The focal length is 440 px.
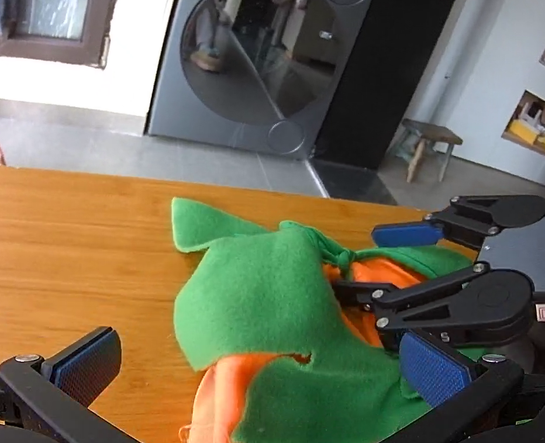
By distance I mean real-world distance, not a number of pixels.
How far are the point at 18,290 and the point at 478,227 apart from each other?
286 mm

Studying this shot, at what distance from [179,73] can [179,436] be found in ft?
4.355

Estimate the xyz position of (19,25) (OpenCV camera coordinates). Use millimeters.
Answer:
(-840, -663, 1186)

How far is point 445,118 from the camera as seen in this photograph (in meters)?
2.271

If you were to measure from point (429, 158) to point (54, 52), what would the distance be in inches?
68.73

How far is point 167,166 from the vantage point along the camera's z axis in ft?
4.561

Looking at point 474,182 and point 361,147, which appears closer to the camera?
point 361,147

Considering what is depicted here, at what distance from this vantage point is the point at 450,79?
210.5 cm

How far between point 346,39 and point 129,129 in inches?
32.22

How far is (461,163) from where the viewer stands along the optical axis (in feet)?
7.942

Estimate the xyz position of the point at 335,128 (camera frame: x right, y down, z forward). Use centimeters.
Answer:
(24.0, -35.5, 164.0)

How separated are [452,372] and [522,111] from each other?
295.0 centimetres

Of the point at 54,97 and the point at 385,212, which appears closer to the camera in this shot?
the point at 385,212

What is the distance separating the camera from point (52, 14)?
1.208 metres

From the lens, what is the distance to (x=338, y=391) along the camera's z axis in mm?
195

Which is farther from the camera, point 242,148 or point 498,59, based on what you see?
point 498,59

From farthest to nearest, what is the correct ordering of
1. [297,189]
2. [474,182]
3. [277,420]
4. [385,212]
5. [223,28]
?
[474,182], [297,189], [223,28], [385,212], [277,420]

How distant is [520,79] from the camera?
2241mm

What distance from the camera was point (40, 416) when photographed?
0.219 ft

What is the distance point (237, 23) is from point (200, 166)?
489 mm

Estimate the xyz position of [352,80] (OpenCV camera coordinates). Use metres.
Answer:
(0.294, -0.511, 1.526)

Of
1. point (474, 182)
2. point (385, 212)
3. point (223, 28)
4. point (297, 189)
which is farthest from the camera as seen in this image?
point (474, 182)

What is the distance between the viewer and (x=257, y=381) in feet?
0.587
